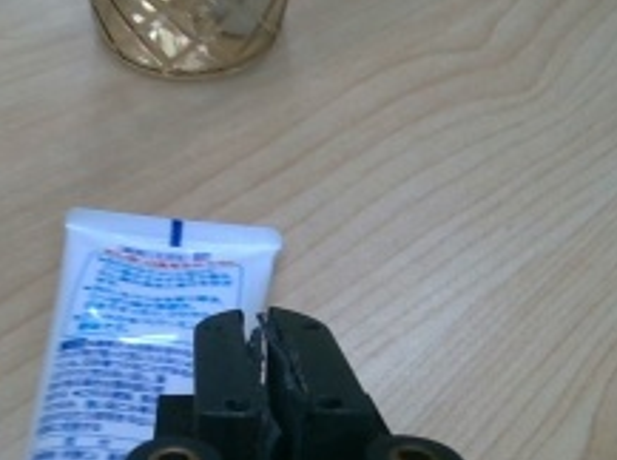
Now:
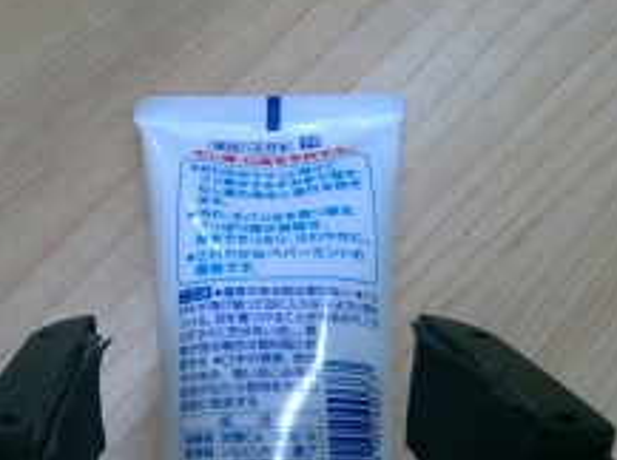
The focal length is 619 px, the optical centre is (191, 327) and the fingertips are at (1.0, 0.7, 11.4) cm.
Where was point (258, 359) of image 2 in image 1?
[110, 395]
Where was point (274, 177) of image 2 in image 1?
[164, 275]
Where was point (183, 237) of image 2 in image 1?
[75, 303]
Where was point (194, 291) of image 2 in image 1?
[73, 341]
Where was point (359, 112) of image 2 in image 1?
[244, 239]
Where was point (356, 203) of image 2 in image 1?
[224, 295]
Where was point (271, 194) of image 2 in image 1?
[158, 285]
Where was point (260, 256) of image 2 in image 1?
[133, 322]
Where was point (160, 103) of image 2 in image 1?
[87, 215]
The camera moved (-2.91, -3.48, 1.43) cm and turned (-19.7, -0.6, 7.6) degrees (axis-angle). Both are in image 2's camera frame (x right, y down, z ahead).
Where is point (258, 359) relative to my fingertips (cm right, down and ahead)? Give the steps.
Match in image 1: (110, 395)
Lens distortion: small
With the camera's turn undone = (110, 395) rotated by (19.7, 0.6, -7.6) degrees = (111, 190)
Disparity in y = 190 - 359 = -169 px
Pixels from centre = 190 - 327 = -137 px
Depth = (focal length * move down - pixels from centre * move ahead) / disparity = (619 * (-3.48) - (-137) * 1.43) / (-169) = (-2154.12 - (-195.91)) / (-169) = -1958.21 / (-169) = 11.6 cm
Right of the camera = (x - centre x) * depth / focal length = (258 - 191) * 11.6 / 619 = 1.3 cm
Down from the camera = (y - centre y) * depth / focal length = (359 - 327) * 11.6 / 619 = 0.6 cm
Offset = (right, down, depth) - fingertips = (1.3, 0.6, 11.6) - (1.0, 0.7, 11.4) = (0.3, -0.1, 0.2) cm
Between the fingers? yes
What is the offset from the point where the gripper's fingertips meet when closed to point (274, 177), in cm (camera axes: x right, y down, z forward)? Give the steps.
Match in image 1: (164, 275)
Lens distortion: small
With the camera's turn undone = (164, 275) rotated by (19.7, 0.6, -7.6) degrees = (146, 50)
Disparity in x = 146 - 274 = -128 px
Pixels from centre = 146 - 191 = -45 px
Depth = (focal length * move right - pixels from centre * move ahead) / disparity = (619 * (-2.91) - (-45) * 1.43) / (-128) = (-1801.29 - (-64.35)) / (-128) = -1736.94 / (-128) = 13.6 cm
Right of the camera = (x - centre x) * depth / focal length = (274 - 191) * 13.6 / 619 = 1.8 cm
Down from the camera = (y - centre y) * depth / focal length = (177 - 327) * 13.6 / 619 = -3.3 cm
Offset = (right, down, depth) - fingertips = (1.8, -3.3, 13.6) - (1.0, 0.7, 11.4) = (0.8, -4.0, 2.2) cm
Between the fingers? no
